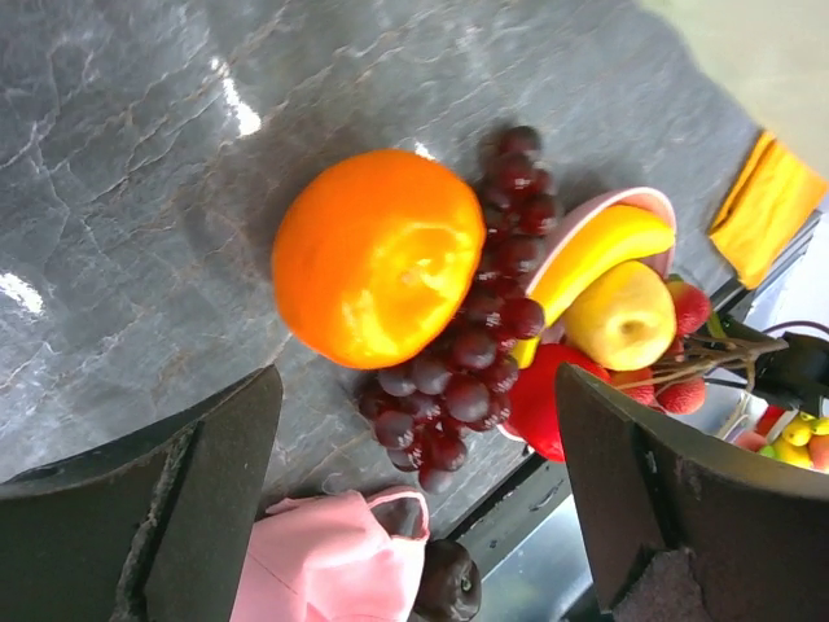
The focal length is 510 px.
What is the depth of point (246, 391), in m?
0.120
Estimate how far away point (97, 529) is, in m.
0.065
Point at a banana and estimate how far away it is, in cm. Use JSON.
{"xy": [623, 233], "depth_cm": 31.1}
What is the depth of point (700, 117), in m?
0.384
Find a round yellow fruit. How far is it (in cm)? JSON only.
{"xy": [619, 320], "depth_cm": 31.5}
